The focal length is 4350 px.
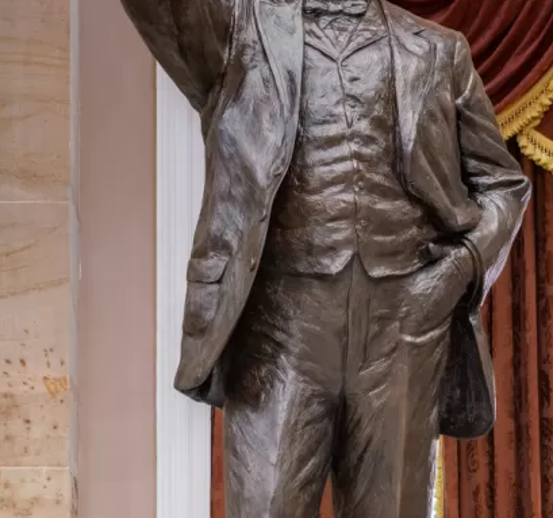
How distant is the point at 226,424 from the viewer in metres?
8.30

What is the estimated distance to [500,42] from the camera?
1341cm

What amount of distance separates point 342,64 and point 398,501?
87cm

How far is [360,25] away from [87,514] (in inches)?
206

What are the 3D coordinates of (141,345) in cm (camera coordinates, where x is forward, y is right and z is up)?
(1364, -42, -27)

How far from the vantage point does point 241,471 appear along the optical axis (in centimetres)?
811

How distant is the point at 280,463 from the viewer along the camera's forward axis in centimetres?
805

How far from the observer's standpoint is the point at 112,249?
1366 centimetres

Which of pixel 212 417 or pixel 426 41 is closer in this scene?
pixel 426 41

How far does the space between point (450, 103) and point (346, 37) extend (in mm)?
251

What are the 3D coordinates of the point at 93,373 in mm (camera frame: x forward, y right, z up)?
(13633, -571, -360)

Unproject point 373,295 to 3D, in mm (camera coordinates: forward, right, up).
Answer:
(8189, 183, -69)

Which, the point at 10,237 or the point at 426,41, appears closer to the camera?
the point at 426,41

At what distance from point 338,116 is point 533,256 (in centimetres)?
523

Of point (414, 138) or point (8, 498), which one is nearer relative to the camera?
point (414, 138)

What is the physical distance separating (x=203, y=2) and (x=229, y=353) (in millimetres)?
668

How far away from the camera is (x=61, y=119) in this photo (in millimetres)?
13275

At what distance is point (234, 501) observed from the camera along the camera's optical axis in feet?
26.6

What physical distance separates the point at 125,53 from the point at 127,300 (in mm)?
794

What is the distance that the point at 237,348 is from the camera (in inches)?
324

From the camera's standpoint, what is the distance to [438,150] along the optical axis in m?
8.39
